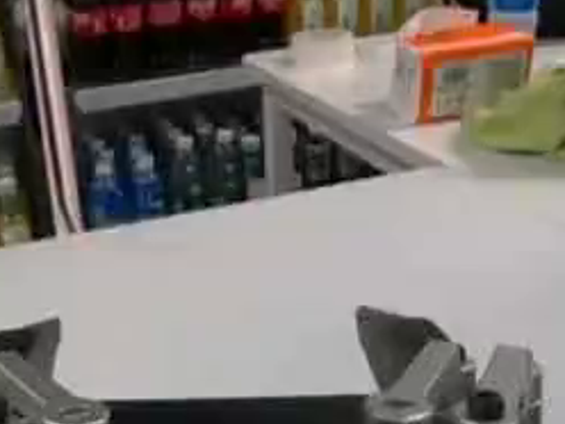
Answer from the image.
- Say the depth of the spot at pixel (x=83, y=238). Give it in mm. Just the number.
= 628
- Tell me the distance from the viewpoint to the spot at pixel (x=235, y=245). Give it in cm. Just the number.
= 61.7
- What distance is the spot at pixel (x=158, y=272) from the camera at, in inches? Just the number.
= 22.6
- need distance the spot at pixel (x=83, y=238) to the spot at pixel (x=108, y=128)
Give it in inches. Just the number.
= 38.5
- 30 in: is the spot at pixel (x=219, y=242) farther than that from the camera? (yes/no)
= No
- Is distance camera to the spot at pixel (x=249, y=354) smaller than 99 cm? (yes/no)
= Yes
